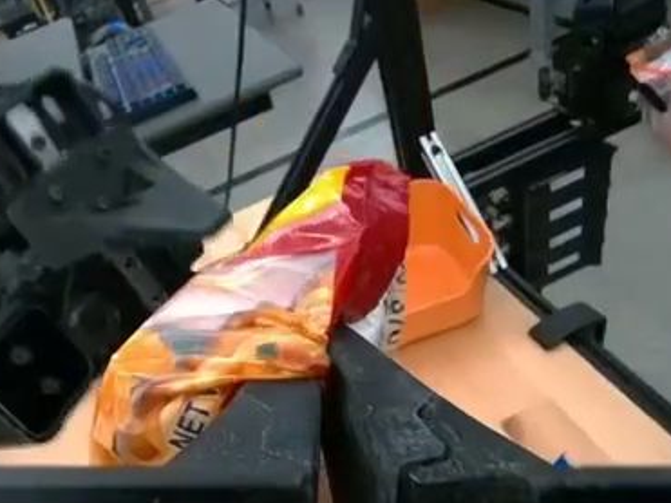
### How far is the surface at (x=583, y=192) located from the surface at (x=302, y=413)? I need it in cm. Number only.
71.3

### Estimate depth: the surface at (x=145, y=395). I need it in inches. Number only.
3.3

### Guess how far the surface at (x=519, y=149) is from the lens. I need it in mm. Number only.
714

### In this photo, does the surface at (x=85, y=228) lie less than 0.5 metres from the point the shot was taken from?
yep

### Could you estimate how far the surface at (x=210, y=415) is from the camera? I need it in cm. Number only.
8.3

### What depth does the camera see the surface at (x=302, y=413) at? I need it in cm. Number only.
7.0

